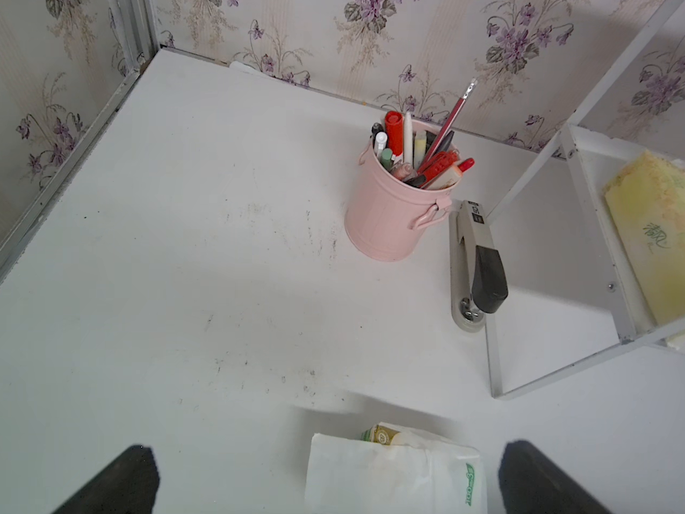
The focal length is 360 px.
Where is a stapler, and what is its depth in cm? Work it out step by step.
Pixel: (475, 264)
Opposite edges: (478, 203), (480, 329)
Apparent size = √((480 − 478)² + (329 − 203)²) = 126 px
Real size ≈ 14.2 cm
Depth = focal length × real size ÷ apparent size = 360 × 14.2 ÷ 126 = 40.6 cm
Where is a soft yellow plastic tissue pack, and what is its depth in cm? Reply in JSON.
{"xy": [676, 247], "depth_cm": 21.9}
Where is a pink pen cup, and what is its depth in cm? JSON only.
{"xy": [393, 211], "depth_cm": 35.2}
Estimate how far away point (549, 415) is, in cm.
36.2
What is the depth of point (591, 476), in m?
0.340
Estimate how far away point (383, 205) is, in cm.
35.5
